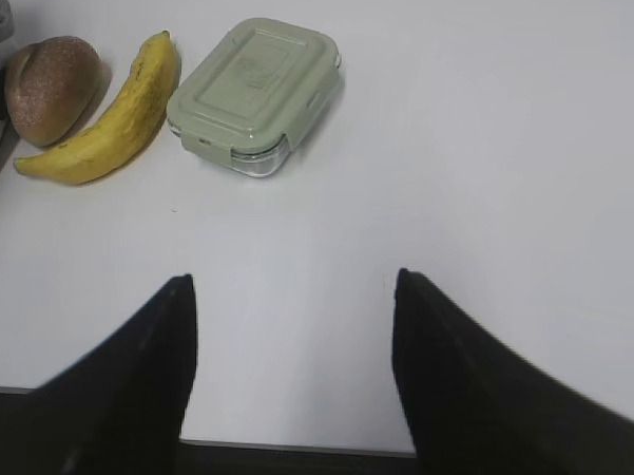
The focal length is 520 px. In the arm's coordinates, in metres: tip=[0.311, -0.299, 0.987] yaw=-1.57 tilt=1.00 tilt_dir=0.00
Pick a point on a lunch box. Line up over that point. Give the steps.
Lunch box: pixel (255, 89)
Spot straight below the gripper: (284, 451)
Offset right in the picture ~ -0.023 m
Offset up in the picture ~ 0.248 m
Picture right, in the arm's axes = (cos(yaw), sin(yaw)) = (cos(-1.57), sin(-1.57)) = (0.001, -1.000)
Picture up, in the arm's axes = (-sin(yaw), cos(yaw)) = (1.000, 0.001)
Move = offset right * picture right + offset up * picture up = -0.023 * (0.001, -1.000) + 0.248 * (1.000, 0.001) = (0.248, 0.023) m
New position = tip + move = (0.311, -0.299) + (0.248, 0.023) = (0.559, -0.276) m
Length of the move = sqrt(0.248**2 + 0.023**2) = 0.249 m
Lined up to begin with (within 0.02 m)? 0.249 >= 0.02, so no
